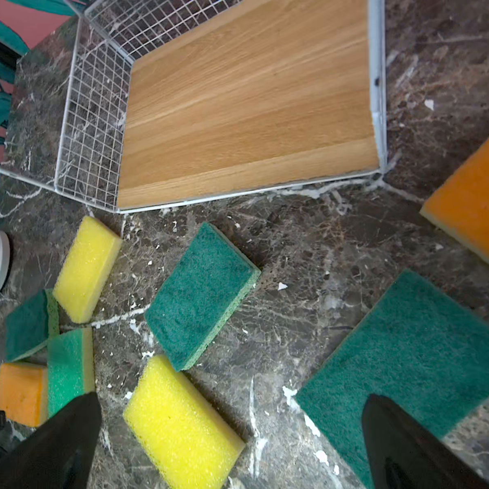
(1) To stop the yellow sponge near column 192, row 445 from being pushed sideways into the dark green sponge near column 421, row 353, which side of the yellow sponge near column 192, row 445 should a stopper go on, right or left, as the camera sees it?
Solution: right
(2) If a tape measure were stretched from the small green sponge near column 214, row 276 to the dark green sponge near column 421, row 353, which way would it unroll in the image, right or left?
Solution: right
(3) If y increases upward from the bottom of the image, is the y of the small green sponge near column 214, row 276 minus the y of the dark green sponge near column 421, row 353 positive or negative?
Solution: positive
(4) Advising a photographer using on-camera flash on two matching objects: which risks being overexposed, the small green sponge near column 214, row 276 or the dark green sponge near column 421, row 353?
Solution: the dark green sponge
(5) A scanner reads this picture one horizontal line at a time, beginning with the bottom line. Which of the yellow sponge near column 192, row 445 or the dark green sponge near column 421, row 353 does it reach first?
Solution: the yellow sponge
